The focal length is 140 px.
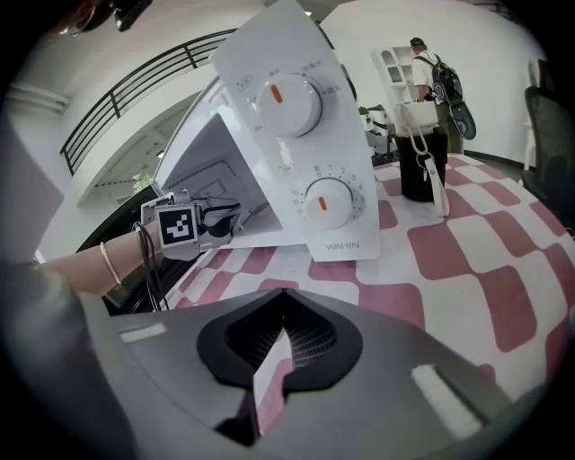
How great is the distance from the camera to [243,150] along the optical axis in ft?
0.448

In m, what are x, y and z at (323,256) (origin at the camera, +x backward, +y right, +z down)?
(-0.160, 0.044, 0.036)

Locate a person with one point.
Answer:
(432, 72)

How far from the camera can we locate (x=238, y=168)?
0.452 meters

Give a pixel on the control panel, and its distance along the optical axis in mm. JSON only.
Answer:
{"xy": [296, 153], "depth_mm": 95}

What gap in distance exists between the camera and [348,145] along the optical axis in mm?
79

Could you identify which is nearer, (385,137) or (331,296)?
(331,296)

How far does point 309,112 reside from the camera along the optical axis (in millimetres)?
62

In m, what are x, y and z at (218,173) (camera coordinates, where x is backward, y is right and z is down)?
(-0.426, -0.238, -0.183)

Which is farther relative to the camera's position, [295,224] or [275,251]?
[275,251]

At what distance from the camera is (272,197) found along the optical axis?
6.51 inches

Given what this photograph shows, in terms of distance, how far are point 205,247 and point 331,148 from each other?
209 mm

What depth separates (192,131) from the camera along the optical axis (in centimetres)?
13.6

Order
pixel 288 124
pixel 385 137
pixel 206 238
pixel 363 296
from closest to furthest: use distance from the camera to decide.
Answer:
pixel 288 124, pixel 363 296, pixel 206 238, pixel 385 137

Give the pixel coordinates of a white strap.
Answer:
(438, 192)

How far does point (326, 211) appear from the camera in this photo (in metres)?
0.103

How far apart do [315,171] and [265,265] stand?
18.7 centimetres

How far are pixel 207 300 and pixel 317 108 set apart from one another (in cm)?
31.4

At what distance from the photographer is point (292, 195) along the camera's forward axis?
12.2cm

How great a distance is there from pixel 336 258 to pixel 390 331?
4.21 inches
